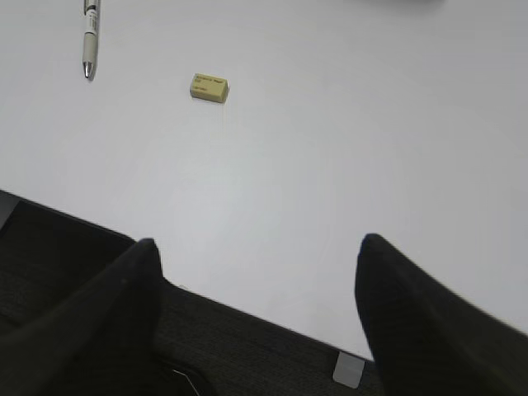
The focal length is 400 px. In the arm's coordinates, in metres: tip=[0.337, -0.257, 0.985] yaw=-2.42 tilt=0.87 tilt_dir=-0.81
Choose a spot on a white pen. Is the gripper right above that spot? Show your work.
White pen: pixel (88, 72)
Going straight down, the gripper lands at: (272, 361)
Error right in the image ≈ -0.171 m
Error up in the image ≈ 0.243 m
Image right, in the arm's axes = (cos(yaw), sin(yaw)) = (cos(-2.42), sin(-2.42)) = (-0.751, -0.661)
Image up, in the arm's axes = (-sin(yaw), cos(yaw)) = (0.661, -0.751)
Move = error right * image right + error up * image up = -0.171 * (-0.751, -0.661) + 0.243 * (0.661, -0.751) = (0.289, -0.069) m
Goal = tip + move = (0.337, -0.257) + (0.289, -0.069) = (0.626, -0.326) m
Distance to move = sqrt(0.289^2 + (-0.069)^2) = 0.297 m
Lined up (within 0.02 m)? 0.297 >= 0.02, so no
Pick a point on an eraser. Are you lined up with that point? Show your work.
Eraser: pixel (206, 87)
Going straight down, the gripper lands at: (272, 361)
Error right in the image ≈ -0.054 m
Error up in the image ≈ 0.217 m
Image right, in the arm's axes = (cos(yaw), sin(yaw)) = (cos(-2.42), sin(-2.42)) = (-0.751, -0.661)
Image up, in the arm's axes = (-sin(yaw), cos(yaw)) = (0.661, -0.751)
Move = error right * image right + error up * image up = -0.054 * (-0.751, -0.661) + 0.217 * (0.661, -0.751) = (0.184, -0.127) m
Goal = tip + move = (0.337, -0.257) + (0.184, -0.127) = (0.521, -0.384) m
Distance to move = sqrt(0.184^2 + (-0.127)^2) = 0.224 m
Lined up (within 0.02 m)? 0.224 >= 0.02, so no
